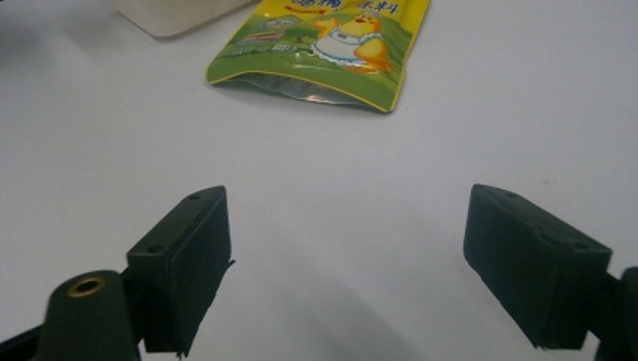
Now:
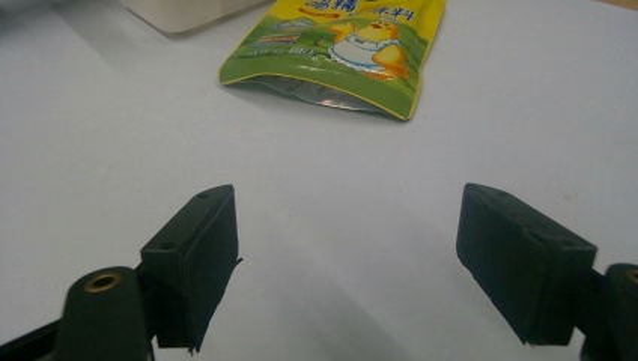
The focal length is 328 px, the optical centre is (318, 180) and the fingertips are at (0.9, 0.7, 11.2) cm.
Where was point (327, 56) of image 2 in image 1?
[310, 52]
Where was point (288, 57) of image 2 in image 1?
[271, 55]
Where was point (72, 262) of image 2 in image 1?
[65, 260]
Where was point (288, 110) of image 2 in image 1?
[273, 107]
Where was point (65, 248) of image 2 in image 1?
[58, 248]
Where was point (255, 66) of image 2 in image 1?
[240, 65]
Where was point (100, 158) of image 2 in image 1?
[91, 159]
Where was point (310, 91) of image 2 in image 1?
[295, 87]
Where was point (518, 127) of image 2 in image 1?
[503, 116]
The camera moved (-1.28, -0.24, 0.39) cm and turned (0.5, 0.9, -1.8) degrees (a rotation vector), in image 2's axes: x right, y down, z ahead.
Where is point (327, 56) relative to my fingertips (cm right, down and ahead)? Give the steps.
Match in image 1: (310, 52)
Lens distortion: small
Without the rotation = (310, 52) rotated by (-0.5, -0.9, 1.8) degrees = (309, 55)
Parallax in x = 309 - 327 = -18 px
Pixels from centre = 309 - 318 = -9 px
Depth = (focal length · move right - pixels from centre · move ahead) / parallax = (328 · (-1.28) - (-9) · 0.39) / (-18) = (-419.84 - (-3.51)) / (-18) = -416.33 / (-18) = 23.1 cm
Right of the camera = (x - centre x) · depth / focal length = (327 - 318) · 23.1 / 328 = 0.6 cm
Down from the camera = (y - centre y) · depth / focal length = (56 - 180) · 23.1 / 328 = -8.7 cm
Offset = (right, down, depth) - fingertips = (0.6, -8.7, 23.1) - (0.9, 0.7, 11.2) = (-0.3, -9.4, 11.9) cm
Between the fingers? no
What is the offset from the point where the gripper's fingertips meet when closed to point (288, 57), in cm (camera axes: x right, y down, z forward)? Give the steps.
Match in image 1: (271, 55)
Lens distortion: small
Without the rotation = (271, 55) rotated by (-0.5, -0.9, 1.8) degrees = (270, 56)
Parallax in x = 270 - 288 = -18 px
Pixels from centre = 270 - 318 = -48 px
Depth = (focal length · move right - pixels from centre · move ahead) / parallax = (328 · (-1.28) - (-48) · 0.39) / (-18) = (-419.84 - (-18.72)) / (-18) = -401.12 / (-18) = 22.3 cm
Right of the camera = (x - centre x) · depth / focal length = (288 - 318) · 22.3 / 328 = -2.0 cm
Down from the camera = (y - centre y) · depth / focal length = (57 - 180) · 22.3 / 328 = -8.4 cm
Offset = (right, down, depth) - fingertips = (-2.0, -8.4, 22.3) - (0.9, 0.7, 11.2) = (-2.9, -9.1, 11.1) cm
Between the fingers? no
